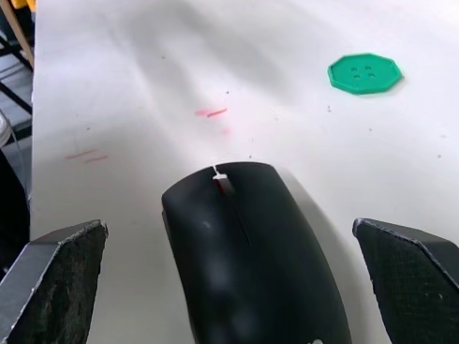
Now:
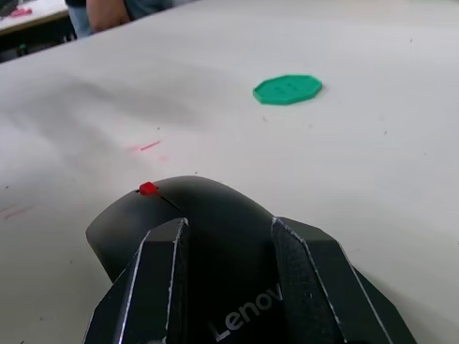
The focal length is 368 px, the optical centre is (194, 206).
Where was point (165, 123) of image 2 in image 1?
[236, 87]
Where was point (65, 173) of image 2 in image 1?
[139, 125]
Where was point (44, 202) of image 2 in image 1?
[119, 154]
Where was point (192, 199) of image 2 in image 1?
[236, 209]
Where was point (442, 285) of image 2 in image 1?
hidden
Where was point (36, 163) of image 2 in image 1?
[115, 106]
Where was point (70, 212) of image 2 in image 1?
[139, 170]
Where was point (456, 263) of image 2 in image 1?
hidden
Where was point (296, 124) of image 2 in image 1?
[358, 123]
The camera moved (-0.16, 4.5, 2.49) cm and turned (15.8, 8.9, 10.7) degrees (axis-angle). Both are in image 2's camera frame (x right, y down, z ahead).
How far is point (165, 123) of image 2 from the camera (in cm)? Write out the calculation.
Same point in image 1: (236, 87)
Lens distortion: small
With the camera's turn undone = (236, 87) rotated by (-15.8, -8.9, -10.7) degrees = (166, 192)
Disparity in y = 192 - 123 = 69 px
Pixels from centre = 192 - 206 = -14 px
Depth = (focal length * move down - pixels from centre * move ahead) / disparity = (368 * 4.5 - (-14) * 2.49) / 69 = (1656 - (-34.86)) / 69 = 1690.86 / 69 = 24.5 cm
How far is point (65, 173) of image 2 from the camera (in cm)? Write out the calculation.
Same point in image 1: (139, 125)
Lens distortion: small
With the camera's turn undone = (139, 125) rotated by (-15.8, -8.9, -10.7) degrees = (75, 244)
Disparity in y = 244 - 173 = 71 px
Pixels from centre = 244 - 206 = 38 px
Depth = (focal length * move down - pixels from centre * move ahead) / disparity = (368 * 4.5 - 38 * 2.49) / 71 = (1656 - 94.62) / 71 = 1561.38 / 71 = 22.0 cm
